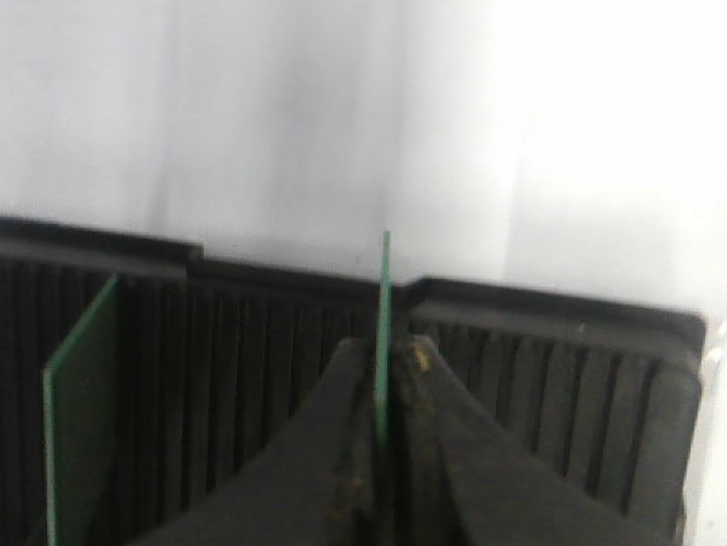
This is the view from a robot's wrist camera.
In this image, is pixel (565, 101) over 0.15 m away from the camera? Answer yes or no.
Yes
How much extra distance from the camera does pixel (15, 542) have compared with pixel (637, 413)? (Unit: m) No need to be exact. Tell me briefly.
Something like 0.07 m.
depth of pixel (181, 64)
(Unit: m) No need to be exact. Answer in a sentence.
That's 0.25 m.
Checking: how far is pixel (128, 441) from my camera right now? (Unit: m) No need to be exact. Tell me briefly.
Roughly 0.23 m.
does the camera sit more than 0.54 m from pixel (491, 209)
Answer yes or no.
No
